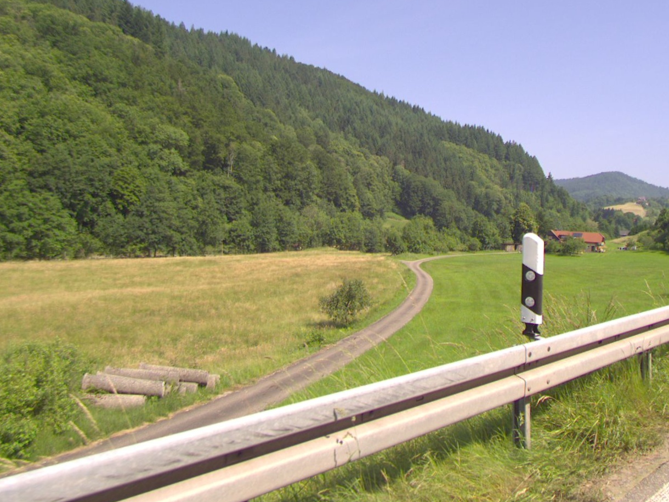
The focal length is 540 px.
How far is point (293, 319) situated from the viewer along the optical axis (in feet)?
180

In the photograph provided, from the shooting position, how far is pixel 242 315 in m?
54.1

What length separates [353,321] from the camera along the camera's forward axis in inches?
2040

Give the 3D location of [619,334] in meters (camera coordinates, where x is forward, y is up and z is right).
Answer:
(33.21, -4.90, 17.46)

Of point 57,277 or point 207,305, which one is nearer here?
point 207,305

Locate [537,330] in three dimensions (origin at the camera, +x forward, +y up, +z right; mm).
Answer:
(41943, -5850, 15612)

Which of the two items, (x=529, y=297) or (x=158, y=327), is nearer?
(x=158, y=327)

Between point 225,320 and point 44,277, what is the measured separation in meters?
39.8

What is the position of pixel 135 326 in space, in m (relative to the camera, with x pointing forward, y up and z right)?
(46.87, -6.08, -16.69)

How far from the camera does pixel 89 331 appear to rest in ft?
145

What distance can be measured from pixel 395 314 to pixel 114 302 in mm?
28353

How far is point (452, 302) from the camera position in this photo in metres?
66.9

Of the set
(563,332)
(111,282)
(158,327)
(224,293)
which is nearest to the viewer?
(563,332)

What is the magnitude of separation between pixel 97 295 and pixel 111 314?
883 cm

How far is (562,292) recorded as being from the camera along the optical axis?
75084mm

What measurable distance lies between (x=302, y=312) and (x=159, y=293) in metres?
16.2

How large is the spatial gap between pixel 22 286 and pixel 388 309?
153 feet

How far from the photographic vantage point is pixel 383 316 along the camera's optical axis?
55.6 m

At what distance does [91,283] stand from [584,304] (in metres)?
61.7

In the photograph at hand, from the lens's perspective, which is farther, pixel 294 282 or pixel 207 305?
pixel 294 282

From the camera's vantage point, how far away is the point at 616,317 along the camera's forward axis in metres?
44.6

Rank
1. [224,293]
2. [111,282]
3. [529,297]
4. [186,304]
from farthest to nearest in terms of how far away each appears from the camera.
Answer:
1. [111,282]
2. [529,297]
3. [224,293]
4. [186,304]

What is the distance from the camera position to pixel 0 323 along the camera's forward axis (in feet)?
144
